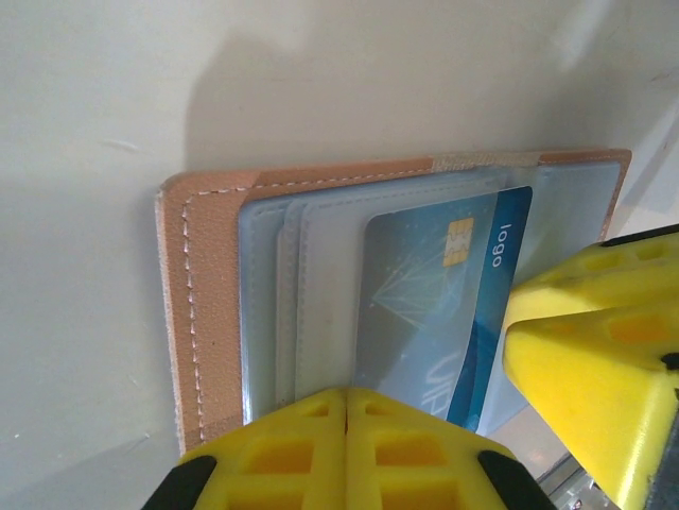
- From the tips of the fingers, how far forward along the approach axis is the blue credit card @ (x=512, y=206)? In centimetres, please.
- approx. 3.4 centimeters
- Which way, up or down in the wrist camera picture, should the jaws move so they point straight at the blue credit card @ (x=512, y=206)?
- up
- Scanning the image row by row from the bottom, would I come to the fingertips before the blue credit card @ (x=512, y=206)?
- yes
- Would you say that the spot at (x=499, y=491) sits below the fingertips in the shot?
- yes
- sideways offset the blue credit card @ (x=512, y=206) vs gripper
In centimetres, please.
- right: 4.3 centimeters
